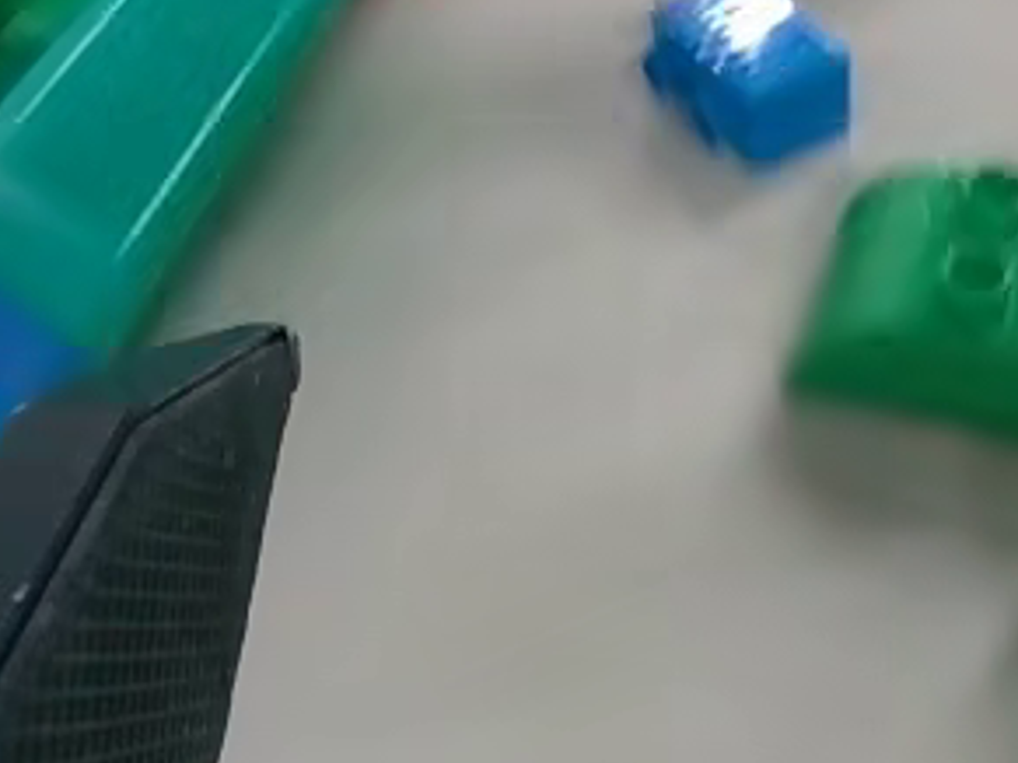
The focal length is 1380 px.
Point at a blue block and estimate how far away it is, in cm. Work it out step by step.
Location: (743, 64)
Endpoints: (690, 131), (807, 14)
Apparent size = √((807 − 690)² + (131 − 14)²) = 165 px
Physical size ≈ 2.8 cm
Depth = focal length × physical size ÷ apparent size = 1380 × 2.8 ÷ 165 = 23.4 cm
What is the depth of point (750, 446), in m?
0.197
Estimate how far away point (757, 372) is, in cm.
20.5
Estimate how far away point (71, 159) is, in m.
0.189
